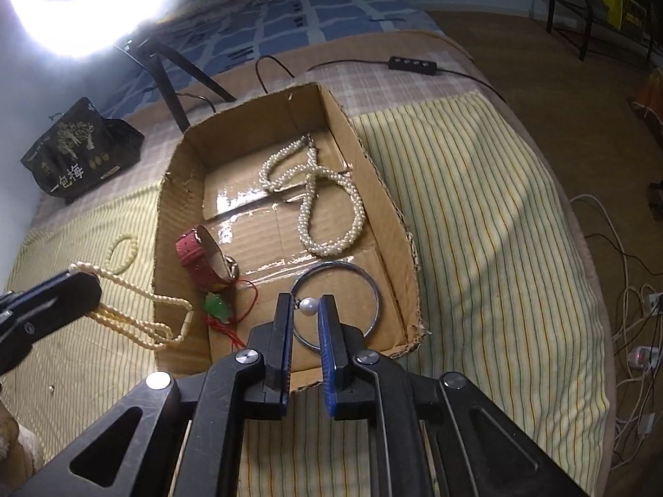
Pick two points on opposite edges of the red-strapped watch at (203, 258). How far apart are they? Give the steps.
Actual size: about 5.3 cm
Endpoints: (182, 235), (227, 286)
Size in pixels = sqrt((227 - 182)^2 + (286 - 235)^2) = 68 px
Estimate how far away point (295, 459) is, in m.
0.159
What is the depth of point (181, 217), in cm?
25.7
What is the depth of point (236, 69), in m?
0.479
